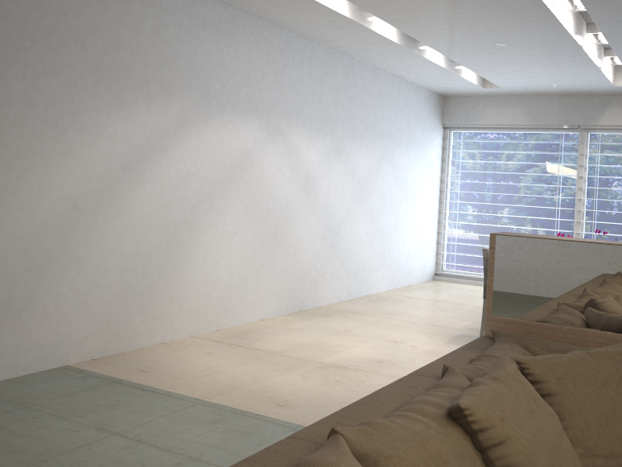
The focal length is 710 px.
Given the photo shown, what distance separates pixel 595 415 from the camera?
6.73 feet

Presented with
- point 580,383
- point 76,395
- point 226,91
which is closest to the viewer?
point 580,383

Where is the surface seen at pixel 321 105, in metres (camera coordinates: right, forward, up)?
(0.10, 6.69, 1.22)

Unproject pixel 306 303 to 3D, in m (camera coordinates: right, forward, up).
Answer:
(-0.04, 6.77, -0.66)

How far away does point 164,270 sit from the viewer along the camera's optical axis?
498 centimetres

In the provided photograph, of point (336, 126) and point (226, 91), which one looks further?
point (336, 126)

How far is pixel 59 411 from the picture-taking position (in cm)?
349

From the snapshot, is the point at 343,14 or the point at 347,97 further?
the point at 347,97

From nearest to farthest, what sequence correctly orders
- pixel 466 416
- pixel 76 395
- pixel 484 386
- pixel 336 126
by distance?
pixel 466 416, pixel 484 386, pixel 76 395, pixel 336 126

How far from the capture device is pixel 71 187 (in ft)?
13.8

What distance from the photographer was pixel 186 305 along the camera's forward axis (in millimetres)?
5229

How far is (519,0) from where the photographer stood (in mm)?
4729

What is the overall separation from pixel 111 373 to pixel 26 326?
1.79 ft

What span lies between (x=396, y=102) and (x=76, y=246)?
4.87 meters

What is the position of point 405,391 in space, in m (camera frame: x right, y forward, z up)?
(0.25, 1.90, -0.41)

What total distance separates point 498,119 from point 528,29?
3753mm

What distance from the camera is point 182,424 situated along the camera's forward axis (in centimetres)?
341

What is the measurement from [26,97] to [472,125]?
6734 mm

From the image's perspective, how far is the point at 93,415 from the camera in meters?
3.47

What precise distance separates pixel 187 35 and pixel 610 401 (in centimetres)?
384

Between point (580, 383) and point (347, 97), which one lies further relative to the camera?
point (347, 97)

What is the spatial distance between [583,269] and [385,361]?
2427 mm

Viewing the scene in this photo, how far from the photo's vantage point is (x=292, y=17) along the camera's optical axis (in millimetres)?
5591
